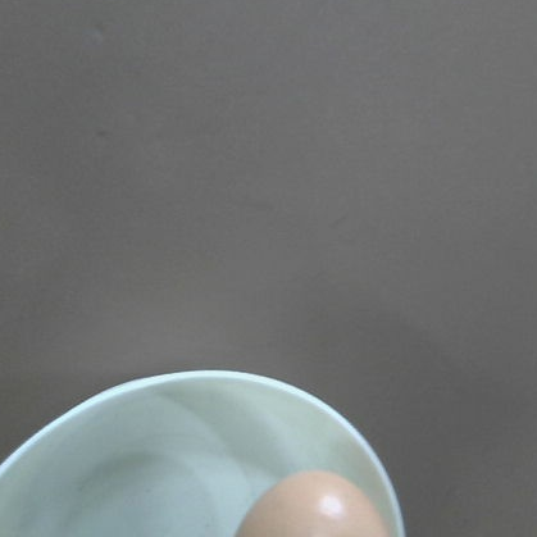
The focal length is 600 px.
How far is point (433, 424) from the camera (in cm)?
22.8
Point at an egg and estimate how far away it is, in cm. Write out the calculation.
Location: (313, 527)
Endpoints: (241, 524), (385, 524)
Size in the image = 385 - 241 = 144 px
Real size ≈ 3.8 cm
Depth = focal length * real size / size in the image = 600 * 3.8 / 144 = 15.8 cm
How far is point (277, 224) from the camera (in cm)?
20.1
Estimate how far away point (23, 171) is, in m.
0.175
